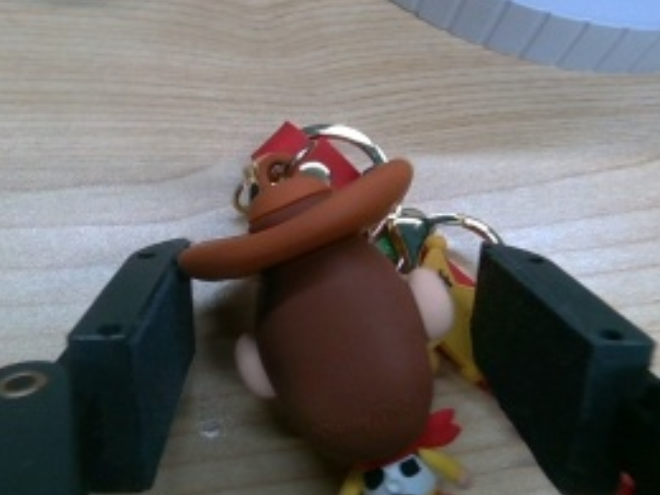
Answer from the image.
- the cowboy keychain at (341, 338) depth (from camera): 7.6cm
- lens-to-spot at (255, 338) distance: 8.4cm
- the spot at (262, 336) depth: 8.1cm
